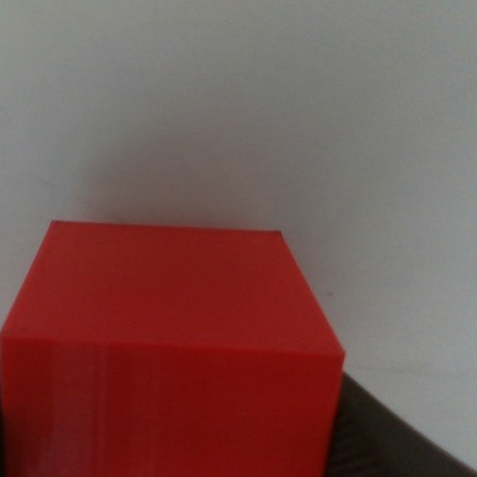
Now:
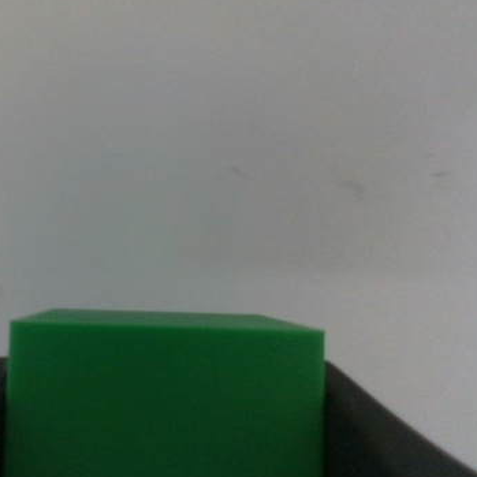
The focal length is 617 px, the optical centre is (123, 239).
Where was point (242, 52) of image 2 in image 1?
out of view
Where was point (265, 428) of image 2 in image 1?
moved
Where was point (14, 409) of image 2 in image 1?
on the gripper
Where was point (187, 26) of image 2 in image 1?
out of view
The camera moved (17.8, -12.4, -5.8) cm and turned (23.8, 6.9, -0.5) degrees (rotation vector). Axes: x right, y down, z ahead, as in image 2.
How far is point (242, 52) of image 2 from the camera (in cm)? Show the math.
In image 1: out of view, so can't triangulate
Depth by eye ≈ 24.1 cm
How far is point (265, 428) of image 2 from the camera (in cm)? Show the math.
In image 1: it moved, so can't triangulate
Depth by eye ≈ 10.4 cm
